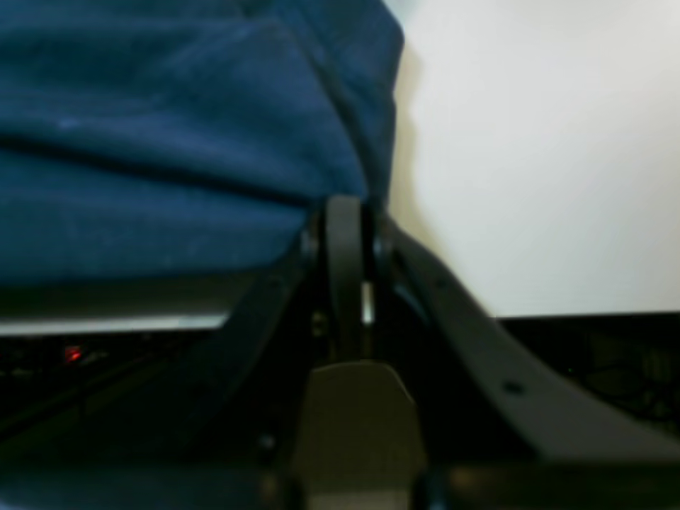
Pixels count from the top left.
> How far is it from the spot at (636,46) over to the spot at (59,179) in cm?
21.6 cm
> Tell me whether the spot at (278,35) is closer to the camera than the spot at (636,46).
yes
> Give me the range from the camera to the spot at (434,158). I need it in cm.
14.3 cm
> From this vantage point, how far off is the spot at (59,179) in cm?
12.5 cm
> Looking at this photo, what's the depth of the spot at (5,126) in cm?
12.3 cm
